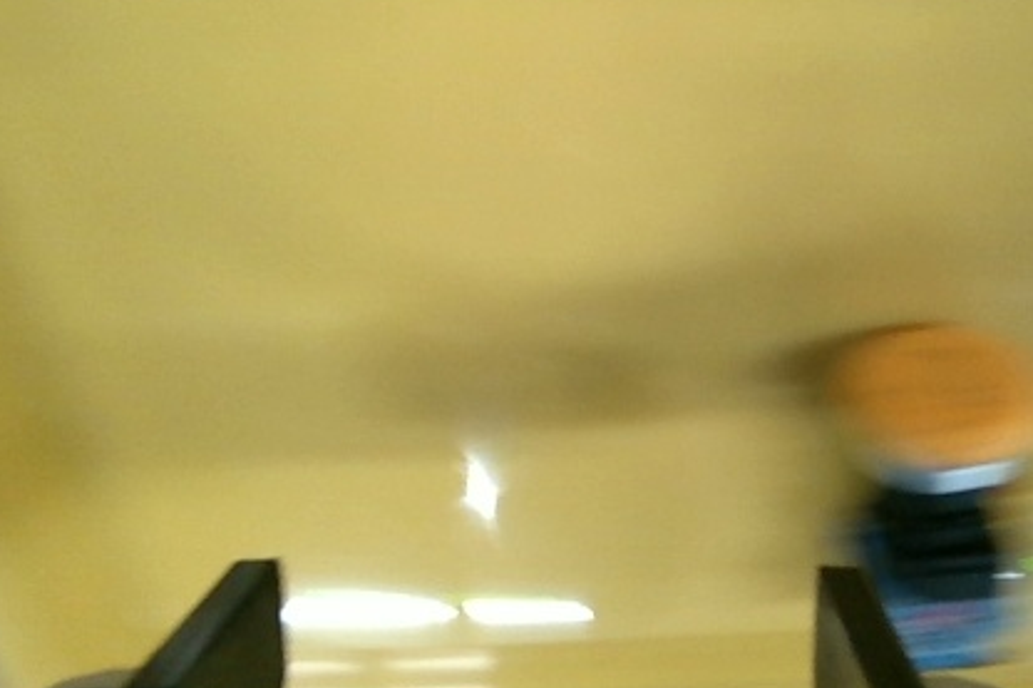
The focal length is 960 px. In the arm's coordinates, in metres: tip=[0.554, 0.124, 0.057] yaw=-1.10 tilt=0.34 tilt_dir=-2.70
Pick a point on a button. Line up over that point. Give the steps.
Button: at (939, 478)
Where the gripper would land: (576, 388)
Offset right in the picture ≈ 0.075 m
Offset up in the picture ≈ -0.001 m
Picture right, in the arm's axes = (cos(yaw), sin(yaw)) = (cos(-1.10), sin(-1.10)) = (0.454, -0.891)
Picture up, in the arm's axes = (-sin(yaw), cos(yaw)) = (0.891, 0.454)
Move = offset right · picture right + offset up · picture up = 0.075 · (0.454, -0.891) + (-0.001) · (0.891, 0.454) = (0.033, -0.067) m
Goal = tip + move = (0.554, 0.124) + (0.033, -0.067) = (0.587, 0.057) m
Distance to move = √(0.033² + (-0.067)²) = 0.075 m
Lined up before moving (within 0.02 m)? 0.075 ≥ 0.02, so no
